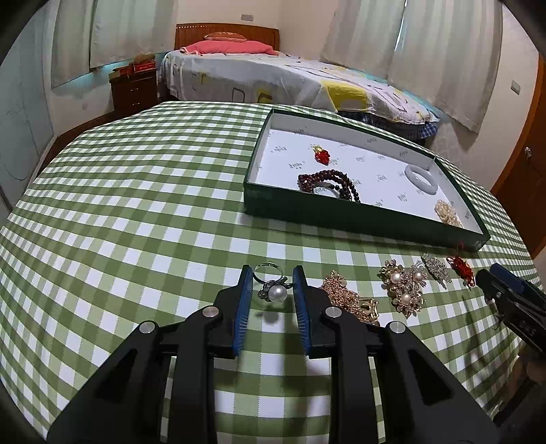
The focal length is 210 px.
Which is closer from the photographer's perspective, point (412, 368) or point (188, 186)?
point (412, 368)

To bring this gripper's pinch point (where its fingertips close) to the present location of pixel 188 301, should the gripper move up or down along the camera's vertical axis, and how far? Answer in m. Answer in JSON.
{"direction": "down", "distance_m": 0.019}

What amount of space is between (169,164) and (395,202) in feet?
0.93

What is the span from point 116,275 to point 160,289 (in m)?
0.04

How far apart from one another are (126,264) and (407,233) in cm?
25.6

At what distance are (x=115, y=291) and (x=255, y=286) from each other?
10.7 cm

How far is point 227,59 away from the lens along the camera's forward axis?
0.74m

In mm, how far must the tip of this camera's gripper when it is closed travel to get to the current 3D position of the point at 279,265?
26

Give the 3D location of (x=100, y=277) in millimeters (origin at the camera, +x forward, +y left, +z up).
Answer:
(119, 135, -45)

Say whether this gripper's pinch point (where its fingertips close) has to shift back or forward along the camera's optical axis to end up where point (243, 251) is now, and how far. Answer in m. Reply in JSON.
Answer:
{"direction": "forward", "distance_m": 0.029}

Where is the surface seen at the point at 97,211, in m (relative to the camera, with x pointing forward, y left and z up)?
(0.161, 0.181, 0.009)

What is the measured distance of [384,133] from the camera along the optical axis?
498mm

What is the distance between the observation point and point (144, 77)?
1288mm

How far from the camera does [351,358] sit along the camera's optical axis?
0.175ft

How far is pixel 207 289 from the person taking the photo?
13.4cm

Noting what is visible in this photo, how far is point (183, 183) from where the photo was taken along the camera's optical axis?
204 mm

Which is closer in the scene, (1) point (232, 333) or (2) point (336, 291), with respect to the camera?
(1) point (232, 333)

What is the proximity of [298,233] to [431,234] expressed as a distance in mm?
147

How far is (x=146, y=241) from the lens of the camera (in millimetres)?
150

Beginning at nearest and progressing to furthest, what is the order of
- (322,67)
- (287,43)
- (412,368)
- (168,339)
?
1. (412,368)
2. (168,339)
3. (322,67)
4. (287,43)

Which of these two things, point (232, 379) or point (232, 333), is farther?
point (232, 379)

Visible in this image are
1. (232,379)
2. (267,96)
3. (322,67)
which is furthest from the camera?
(322,67)

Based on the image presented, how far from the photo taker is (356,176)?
257mm

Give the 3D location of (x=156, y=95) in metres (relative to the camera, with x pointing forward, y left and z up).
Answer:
(1.500, 1.095, 1.172)

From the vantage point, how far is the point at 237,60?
684 millimetres

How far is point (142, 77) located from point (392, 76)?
219.1cm

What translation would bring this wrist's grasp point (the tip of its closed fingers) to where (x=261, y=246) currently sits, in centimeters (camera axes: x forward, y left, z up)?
(3.4, 0.9, 1.4)
